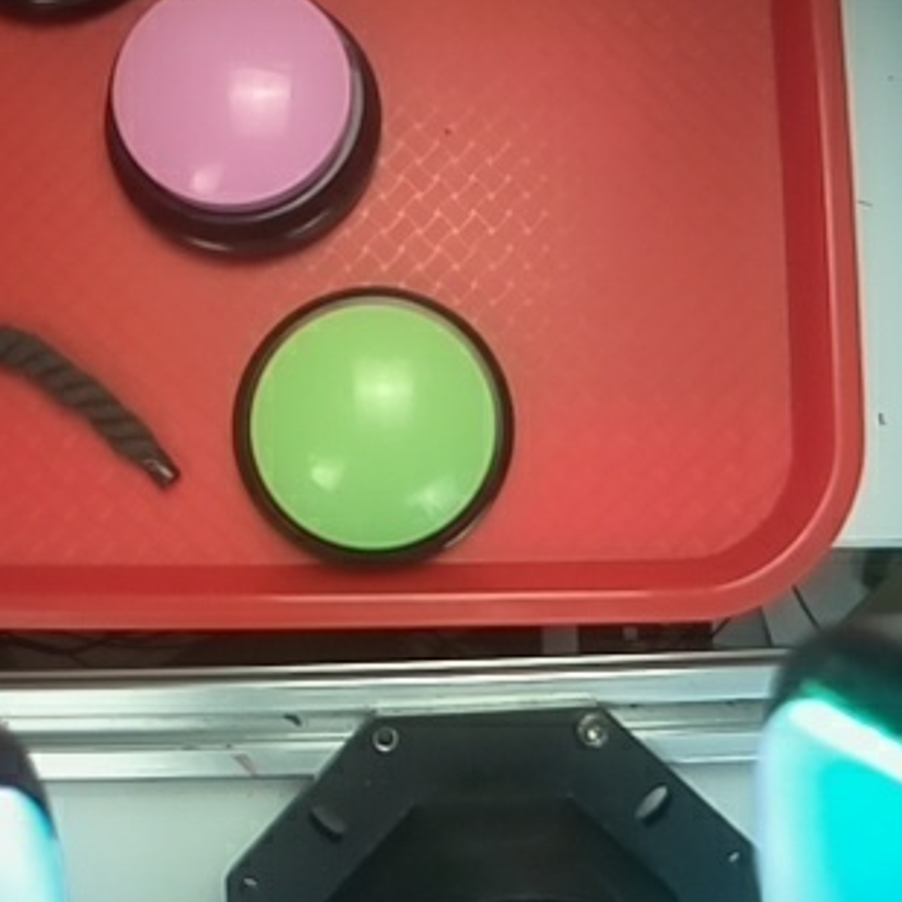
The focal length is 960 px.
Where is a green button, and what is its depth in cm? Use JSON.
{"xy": [370, 426], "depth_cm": 27.1}
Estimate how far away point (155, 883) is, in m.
0.289
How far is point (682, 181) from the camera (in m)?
0.313
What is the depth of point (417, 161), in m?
0.311
